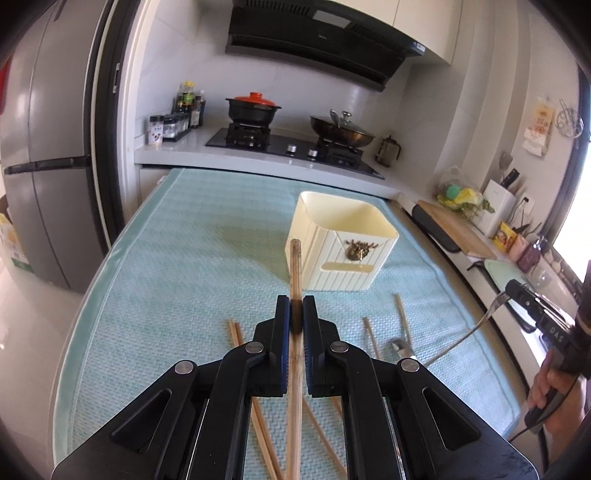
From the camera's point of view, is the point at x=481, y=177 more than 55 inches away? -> No
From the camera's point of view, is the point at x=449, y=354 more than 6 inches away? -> Yes
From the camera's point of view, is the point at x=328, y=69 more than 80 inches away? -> No
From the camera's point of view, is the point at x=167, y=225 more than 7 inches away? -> Yes
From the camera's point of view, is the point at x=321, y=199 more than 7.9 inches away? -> Yes
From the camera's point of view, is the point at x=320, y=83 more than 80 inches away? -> No
